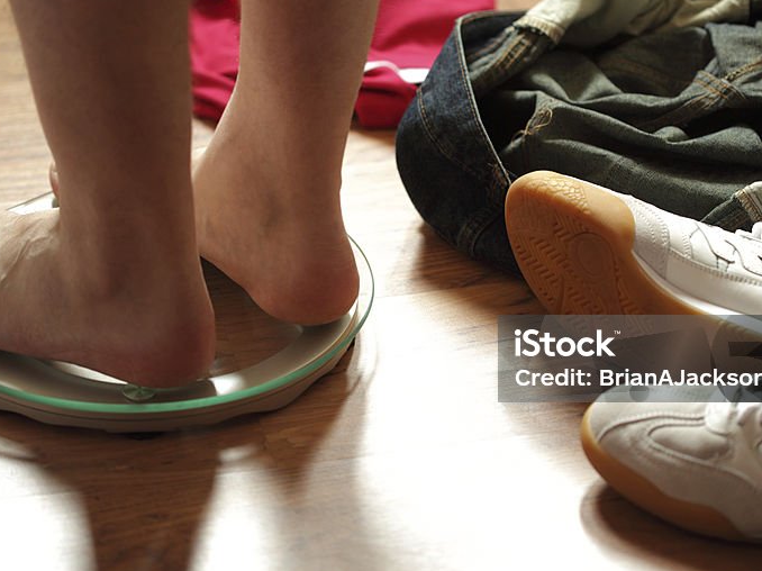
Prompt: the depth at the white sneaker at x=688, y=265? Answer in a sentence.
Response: In camera coordinates, the white sneaker at x=688, y=265 has a depth of 1067 mm.

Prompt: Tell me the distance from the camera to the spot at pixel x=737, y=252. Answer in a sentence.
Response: Along the camera's viewing axis, the spot at pixel x=737, y=252 is 1078 mm out.

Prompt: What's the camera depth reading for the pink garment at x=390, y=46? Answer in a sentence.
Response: The pink garment at x=390, y=46 lies at roughly 1473 mm from the camera.

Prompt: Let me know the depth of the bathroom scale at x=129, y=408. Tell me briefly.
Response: The bathroom scale at x=129, y=408 sits 1048 mm from the camera.

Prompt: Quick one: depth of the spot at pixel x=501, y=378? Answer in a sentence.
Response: The image puts the spot at pixel x=501, y=378 at a depth of 1124 mm.

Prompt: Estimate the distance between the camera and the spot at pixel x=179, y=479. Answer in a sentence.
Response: The distance from the camera to the spot at pixel x=179, y=479 is 1036 mm.

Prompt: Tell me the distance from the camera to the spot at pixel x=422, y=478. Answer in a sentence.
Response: Measured from the camera, the spot at pixel x=422, y=478 is 1046 mm away.

